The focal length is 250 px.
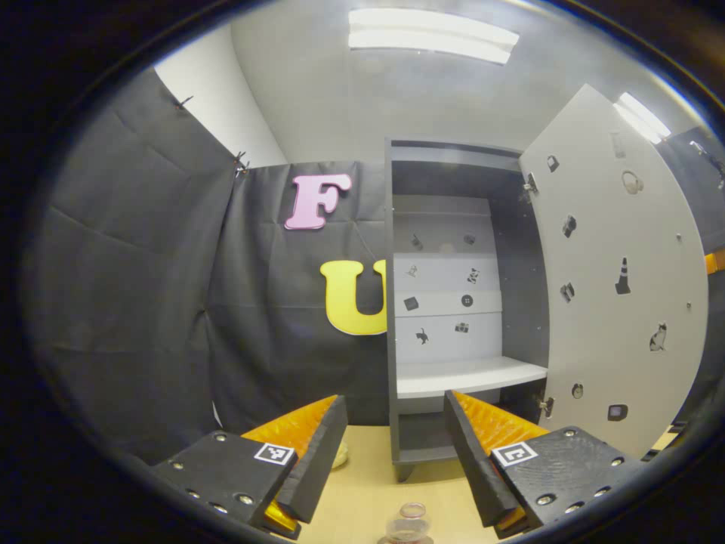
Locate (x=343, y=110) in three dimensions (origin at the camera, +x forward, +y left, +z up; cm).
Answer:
(199.3, 27.2, 190.6)

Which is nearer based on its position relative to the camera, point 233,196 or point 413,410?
point 413,410

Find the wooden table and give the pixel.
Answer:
(366, 491)

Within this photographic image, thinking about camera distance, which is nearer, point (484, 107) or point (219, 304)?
point (219, 304)

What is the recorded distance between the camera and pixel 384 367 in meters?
0.80

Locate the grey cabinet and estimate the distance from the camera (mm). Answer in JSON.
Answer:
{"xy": [468, 302], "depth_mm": 688}

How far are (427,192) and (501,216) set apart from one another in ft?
0.88

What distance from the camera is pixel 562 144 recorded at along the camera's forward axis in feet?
1.00

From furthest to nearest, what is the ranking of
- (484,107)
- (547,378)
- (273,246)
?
(484,107) → (273,246) → (547,378)

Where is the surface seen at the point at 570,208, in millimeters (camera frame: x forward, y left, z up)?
(327, -402, 148)

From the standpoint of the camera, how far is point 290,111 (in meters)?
1.94

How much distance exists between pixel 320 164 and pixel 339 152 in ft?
6.14

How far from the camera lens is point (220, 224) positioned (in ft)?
3.23

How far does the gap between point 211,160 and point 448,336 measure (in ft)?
4.51

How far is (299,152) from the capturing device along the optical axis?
267.7cm

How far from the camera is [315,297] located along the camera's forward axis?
2.868 ft

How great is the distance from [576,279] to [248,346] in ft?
3.41

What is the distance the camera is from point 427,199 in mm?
790

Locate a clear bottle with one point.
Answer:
[408, 523]

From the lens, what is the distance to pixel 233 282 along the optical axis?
2.917ft
